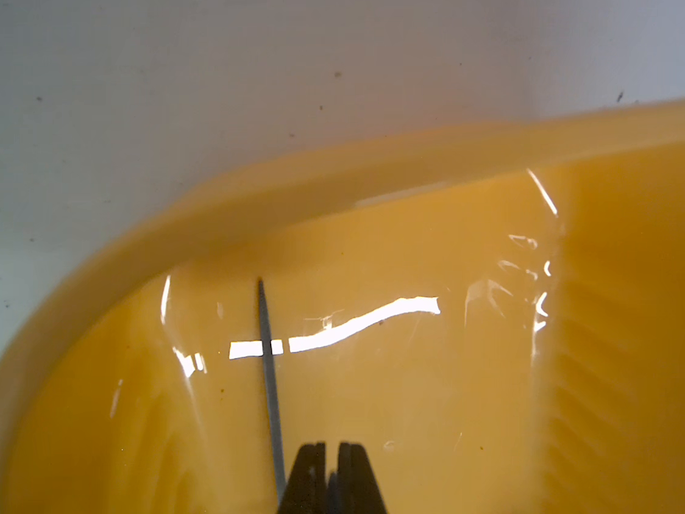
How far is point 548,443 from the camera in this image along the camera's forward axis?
0.602 ft

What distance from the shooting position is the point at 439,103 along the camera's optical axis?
120mm

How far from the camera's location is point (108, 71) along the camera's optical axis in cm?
9.5

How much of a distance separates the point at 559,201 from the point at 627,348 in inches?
1.93

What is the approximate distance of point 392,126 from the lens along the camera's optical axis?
119 mm

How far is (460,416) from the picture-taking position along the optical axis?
0.559 feet

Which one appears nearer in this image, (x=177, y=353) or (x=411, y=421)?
(x=177, y=353)

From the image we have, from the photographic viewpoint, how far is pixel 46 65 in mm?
91

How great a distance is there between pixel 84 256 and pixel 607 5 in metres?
0.17

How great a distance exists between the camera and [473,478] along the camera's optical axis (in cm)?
18.9

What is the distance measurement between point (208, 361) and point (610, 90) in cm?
15.5

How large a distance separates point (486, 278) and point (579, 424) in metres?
0.07

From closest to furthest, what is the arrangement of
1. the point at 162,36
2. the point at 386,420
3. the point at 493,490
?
1. the point at 162,36
2. the point at 386,420
3. the point at 493,490

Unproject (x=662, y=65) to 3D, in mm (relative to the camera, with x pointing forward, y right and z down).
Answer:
(136, 108, -61)

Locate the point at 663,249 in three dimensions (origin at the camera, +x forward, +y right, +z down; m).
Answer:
(0.112, 0.087, -0.002)

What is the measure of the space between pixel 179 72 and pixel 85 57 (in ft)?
0.07

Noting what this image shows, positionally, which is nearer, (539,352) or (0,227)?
(0,227)

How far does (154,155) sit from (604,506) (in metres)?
0.20

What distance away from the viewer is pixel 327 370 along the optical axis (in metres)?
0.14

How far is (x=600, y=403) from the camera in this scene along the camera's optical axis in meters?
0.15

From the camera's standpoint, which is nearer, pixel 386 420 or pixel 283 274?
pixel 283 274

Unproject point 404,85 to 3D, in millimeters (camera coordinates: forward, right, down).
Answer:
(115, 18, -46)

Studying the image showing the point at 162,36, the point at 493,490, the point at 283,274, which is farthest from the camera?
the point at 493,490
